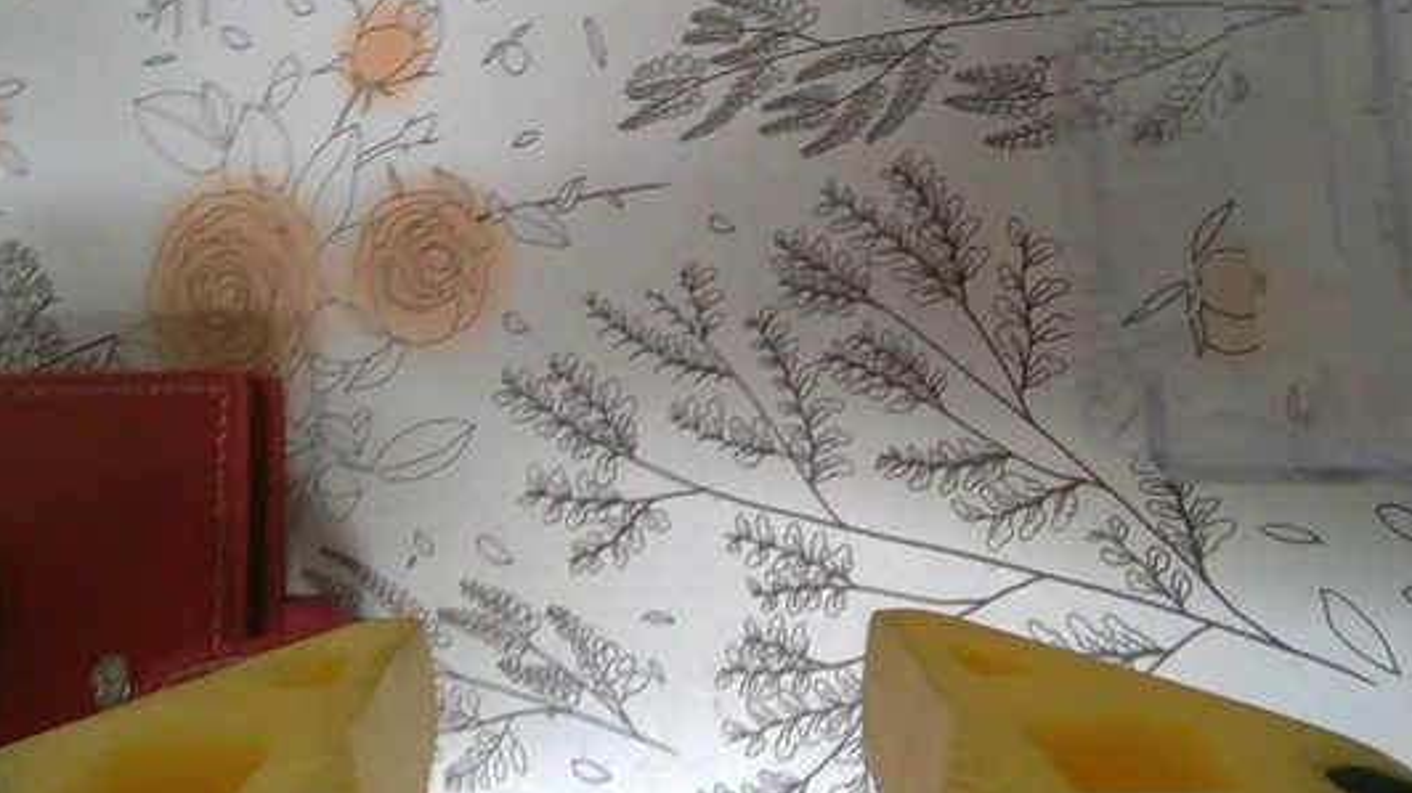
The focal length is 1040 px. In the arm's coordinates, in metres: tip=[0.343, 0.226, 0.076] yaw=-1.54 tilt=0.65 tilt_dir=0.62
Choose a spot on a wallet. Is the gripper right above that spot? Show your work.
Wallet: at (112, 499)
Where the gripper would land: (809, 546)
Gap right in the image ≈ -0.116 m
Gap up in the image ≈ 0.005 m
Image right, in the arm's axes = (cos(yaw), sin(yaw)) = (cos(-1.54), sin(-1.54)) = (0.031, -1.000)
Image up, in the arm's axes = (-sin(yaw), cos(yaw)) = (1.000, 0.031)
Move = gap right × image right + gap up × image up = -0.116 × (0.031, -1.000) + 0.005 × (1.000, 0.031) = (0.001, 0.116) m
New position = tip + move = (0.343, 0.226) + (0.001, 0.116) = (0.344, 0.342) m
Length of the move = √(0.001² + 0.116²) = 0.116 m
Lined up (within 0.02 m)? 0.116 ≥ 0.02, so no
